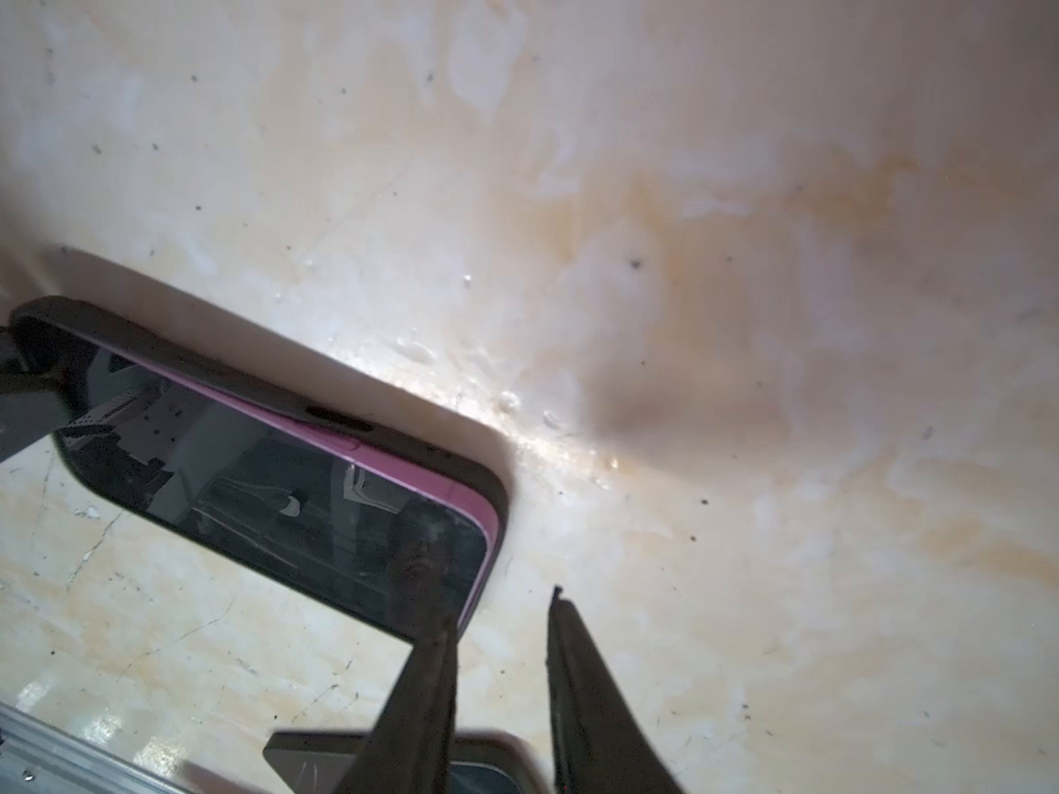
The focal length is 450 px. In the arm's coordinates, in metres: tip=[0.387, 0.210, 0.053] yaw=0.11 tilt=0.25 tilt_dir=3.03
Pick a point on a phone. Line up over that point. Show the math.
Phone: at (251, 470)
Going straight down, the gripper lands at: (528, 514)
Offset right in the picture: about -0.088 m
Offset up in the picture: about 0.006 m
Picture right, in the arm's axes = (cos(yaw), sin(yaw)) = (cos(0.11), sin(0.11)) = (0.994, 0.110)
Picture up, in the arm's axes = (-sin(yaw), cos(yaw)) = (-0.110, 0.994)
Move = offset right * picture right + offset up * picture up = -0.088 * (0.994, 0.110) + 0.006 * (-0.110, 0.994) = (-0.088, -0.004) m
Goal = tip + move = (0.387, 0.210) + (-0.088, -0.004) = (0.299, 0.206) m
Distance to move = sqrt((-0.088)^2 + (-0.004)^2) = 0.088 m
Lined up to begin with (within 0.02 m)? 0.088 >= 0.02, so no
